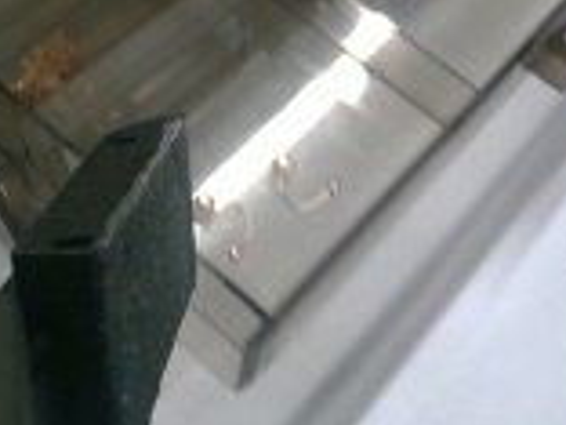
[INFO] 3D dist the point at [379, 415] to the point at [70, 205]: 4.7 inches
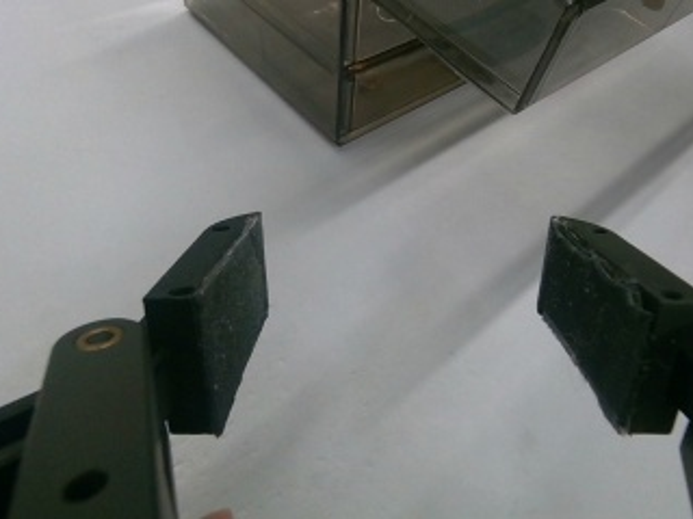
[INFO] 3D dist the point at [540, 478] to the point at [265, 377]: 3.5 inches
